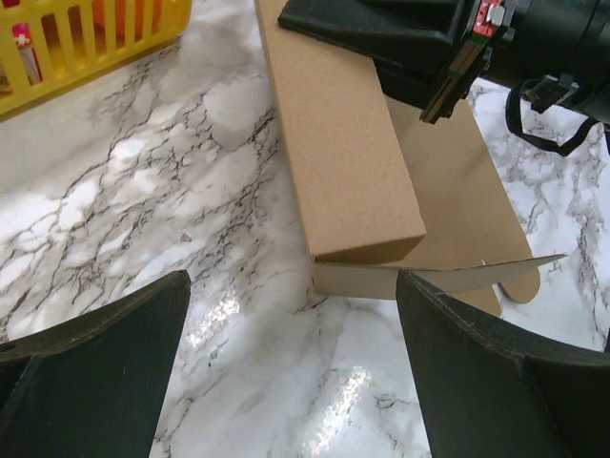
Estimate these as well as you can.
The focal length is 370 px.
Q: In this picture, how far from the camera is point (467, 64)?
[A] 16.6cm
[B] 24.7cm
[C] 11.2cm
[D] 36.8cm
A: [A] 16.6cm
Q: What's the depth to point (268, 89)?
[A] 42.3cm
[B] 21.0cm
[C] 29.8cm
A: [C] 29.8cm
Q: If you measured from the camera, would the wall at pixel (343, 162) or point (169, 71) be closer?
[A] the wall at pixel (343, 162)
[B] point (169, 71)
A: [A] the wall at pixel (343, 162)
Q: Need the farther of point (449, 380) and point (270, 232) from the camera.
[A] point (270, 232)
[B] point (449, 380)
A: [A] point (270, 232)
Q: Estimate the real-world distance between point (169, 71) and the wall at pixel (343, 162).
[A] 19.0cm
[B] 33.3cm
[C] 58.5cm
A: [A] 19.0cm
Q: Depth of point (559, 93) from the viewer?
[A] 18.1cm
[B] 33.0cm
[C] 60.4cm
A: [A] 18.1cm
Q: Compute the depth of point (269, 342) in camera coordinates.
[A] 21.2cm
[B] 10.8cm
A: [A] 21.2cm
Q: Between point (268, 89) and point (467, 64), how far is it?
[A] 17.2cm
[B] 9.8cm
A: [A] 17.2cm
